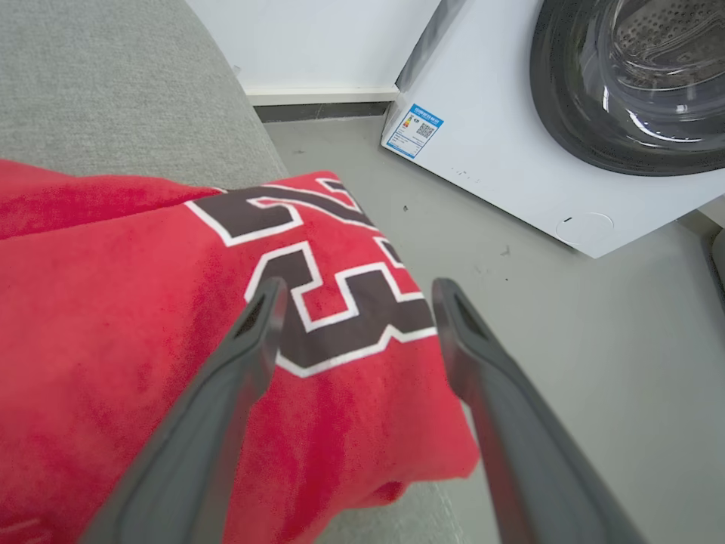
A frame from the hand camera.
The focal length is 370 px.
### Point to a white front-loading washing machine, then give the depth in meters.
(514, 174), 0.715 m

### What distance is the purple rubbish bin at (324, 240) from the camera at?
I don't see any purple rubbish bin in this image.

